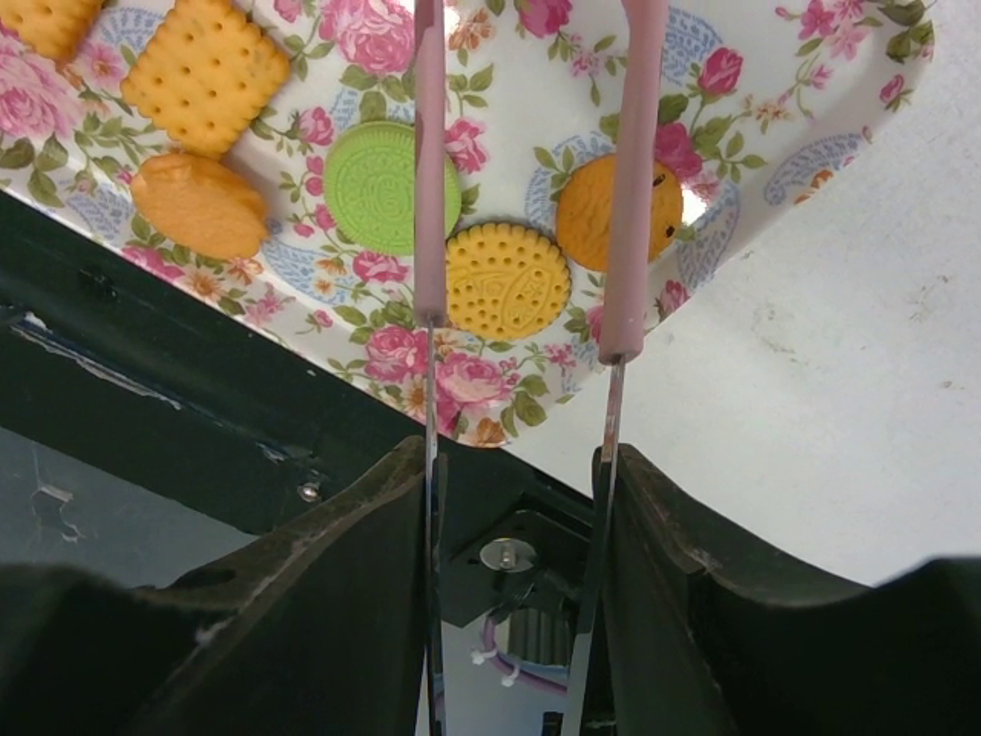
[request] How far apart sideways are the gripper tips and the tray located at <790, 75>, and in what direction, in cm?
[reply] right 8.0
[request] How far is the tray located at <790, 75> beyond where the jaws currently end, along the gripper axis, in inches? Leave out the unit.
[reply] 4.2
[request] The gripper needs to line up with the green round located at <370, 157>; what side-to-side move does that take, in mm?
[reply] left 46
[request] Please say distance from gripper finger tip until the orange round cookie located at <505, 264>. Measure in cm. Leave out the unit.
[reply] 9.6
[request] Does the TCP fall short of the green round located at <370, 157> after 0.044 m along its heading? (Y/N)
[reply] Y
